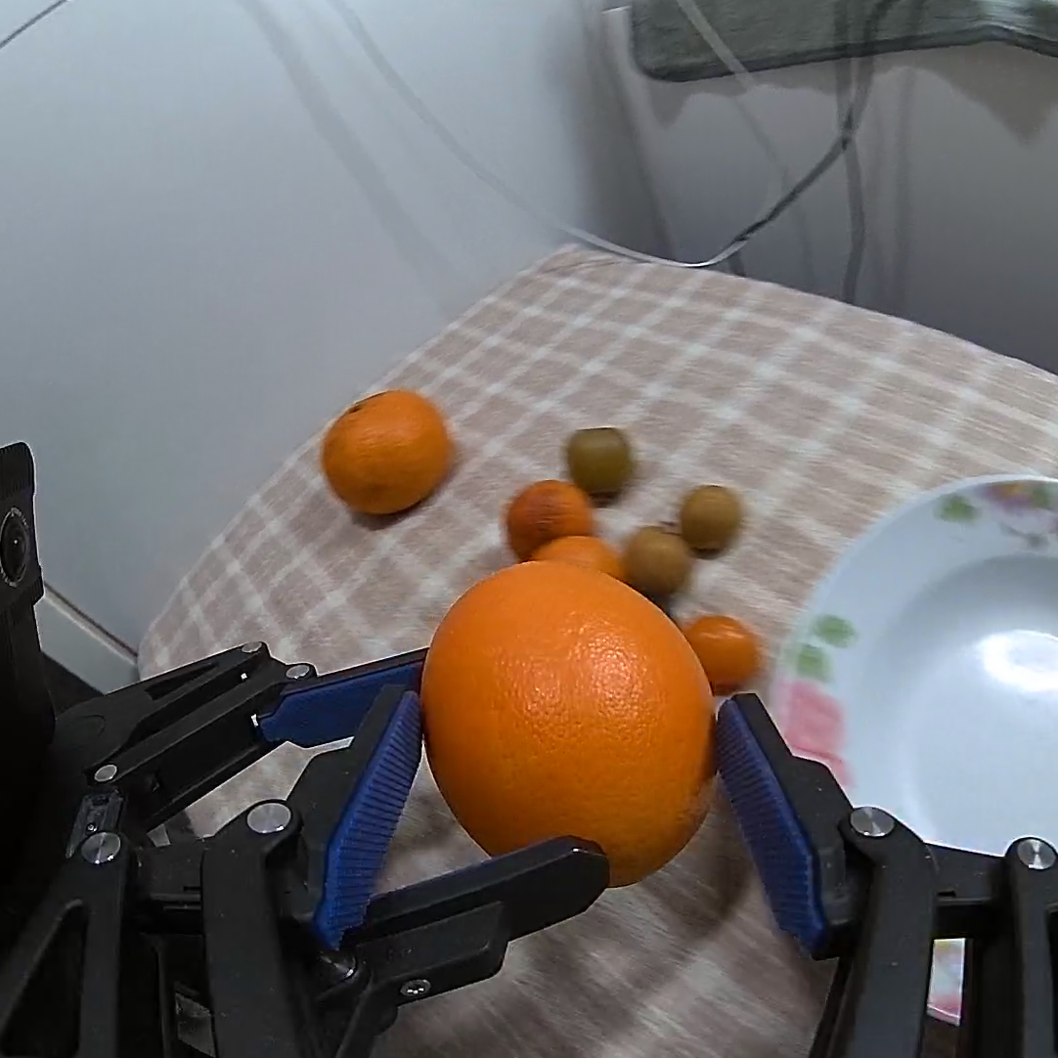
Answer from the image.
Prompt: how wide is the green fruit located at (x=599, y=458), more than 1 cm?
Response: Yep

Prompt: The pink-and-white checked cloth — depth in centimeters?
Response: 13.4

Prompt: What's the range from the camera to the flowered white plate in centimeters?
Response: 16.1

